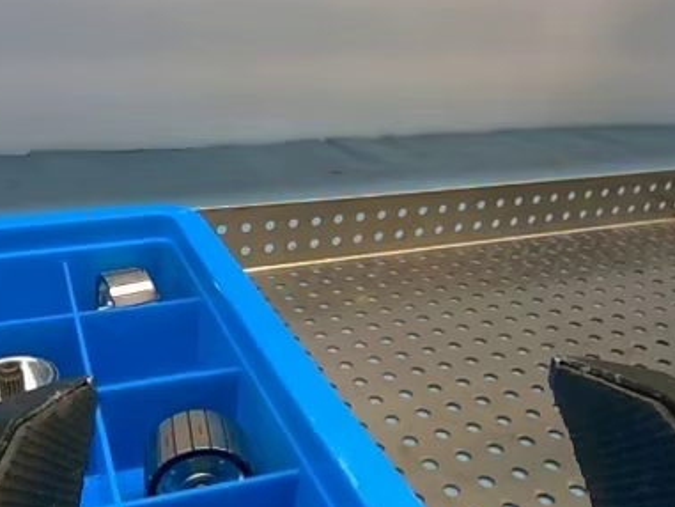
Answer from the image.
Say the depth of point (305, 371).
0.208 m.
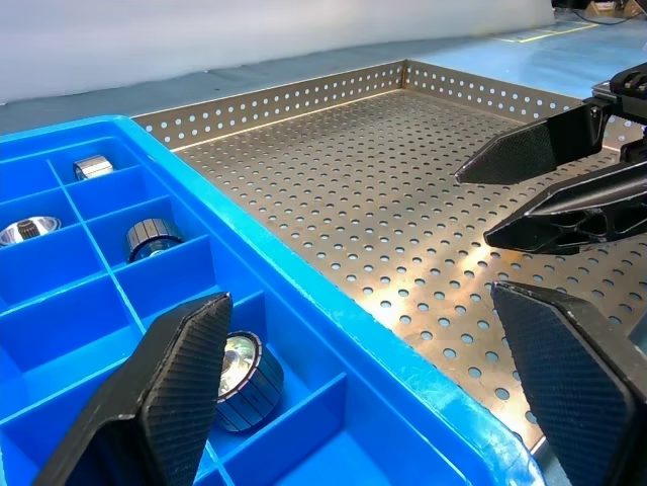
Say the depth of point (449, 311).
0.228 m.
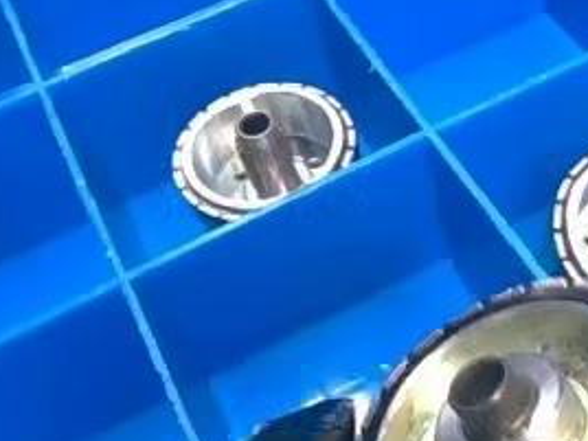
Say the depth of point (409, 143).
0.142 m.
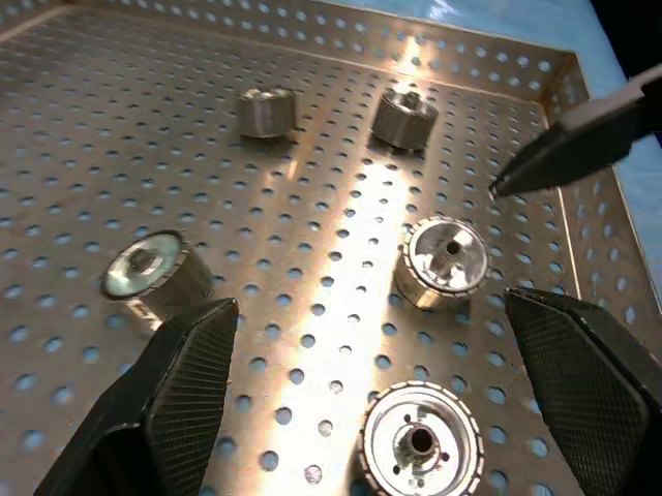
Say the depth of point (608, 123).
0.139 m.
